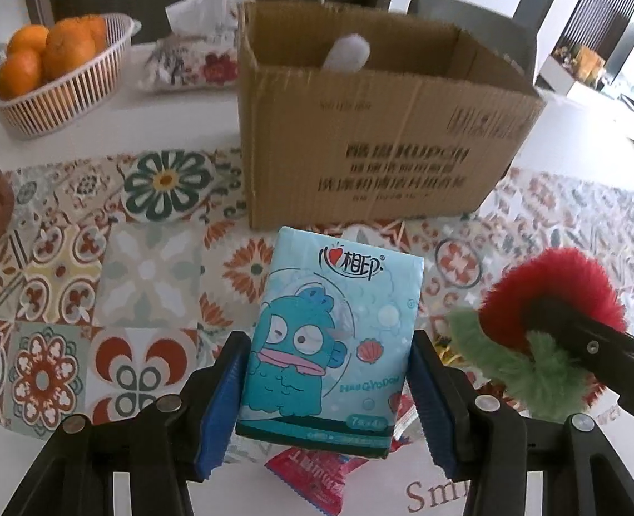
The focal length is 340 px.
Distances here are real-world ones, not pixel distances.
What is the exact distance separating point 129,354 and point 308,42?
31.1 centimetres

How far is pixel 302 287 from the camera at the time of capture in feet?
0.353

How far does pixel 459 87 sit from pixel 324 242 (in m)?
0.157

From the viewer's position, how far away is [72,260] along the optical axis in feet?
0.838

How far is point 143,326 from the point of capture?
0.239 m

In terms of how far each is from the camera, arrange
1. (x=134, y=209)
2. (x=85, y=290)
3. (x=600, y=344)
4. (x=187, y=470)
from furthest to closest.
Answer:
1. (x=134, y=209)
2. (x=85, y=290)
3. (x=600, y=344)
4. (x=187, y=470)

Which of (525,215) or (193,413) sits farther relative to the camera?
(525,215)

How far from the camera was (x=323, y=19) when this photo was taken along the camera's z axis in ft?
0.847

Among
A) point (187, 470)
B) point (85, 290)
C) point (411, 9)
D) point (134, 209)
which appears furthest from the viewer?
point (411, 9)

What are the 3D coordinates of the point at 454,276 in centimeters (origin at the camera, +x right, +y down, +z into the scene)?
(12.7, 1.7, 29.9)

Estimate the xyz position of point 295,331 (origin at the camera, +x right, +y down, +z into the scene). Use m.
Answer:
(-0.007, 0.023, 0.104)

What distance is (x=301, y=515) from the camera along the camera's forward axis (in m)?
0.186

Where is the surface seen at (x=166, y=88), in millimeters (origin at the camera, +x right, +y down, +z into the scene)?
(-196, -217, 372)

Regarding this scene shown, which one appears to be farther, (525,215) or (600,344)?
(525,215)

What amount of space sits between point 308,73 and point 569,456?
19.6cm

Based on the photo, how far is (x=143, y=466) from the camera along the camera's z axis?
0.055m

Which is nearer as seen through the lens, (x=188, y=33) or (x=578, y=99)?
(x=188, y=33)

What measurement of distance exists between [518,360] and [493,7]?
1647 mm

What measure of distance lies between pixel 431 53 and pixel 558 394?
0.342 m

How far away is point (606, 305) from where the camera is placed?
104 mm

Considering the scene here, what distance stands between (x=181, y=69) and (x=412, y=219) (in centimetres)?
33.1

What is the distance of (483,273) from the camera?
1.001 ft

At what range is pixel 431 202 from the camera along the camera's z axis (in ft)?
0.987
